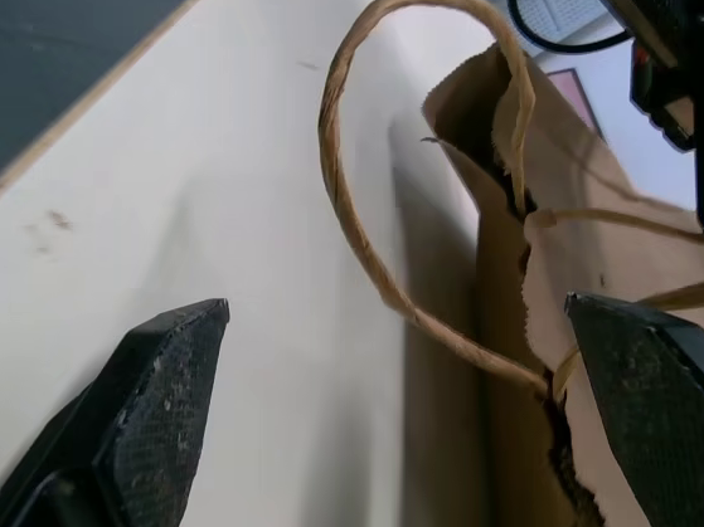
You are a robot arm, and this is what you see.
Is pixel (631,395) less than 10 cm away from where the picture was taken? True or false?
True
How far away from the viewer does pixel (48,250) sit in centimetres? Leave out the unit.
9.2
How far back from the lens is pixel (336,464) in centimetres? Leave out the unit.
12.8
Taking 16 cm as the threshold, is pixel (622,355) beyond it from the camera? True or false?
False
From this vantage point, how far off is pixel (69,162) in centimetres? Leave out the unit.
10.2
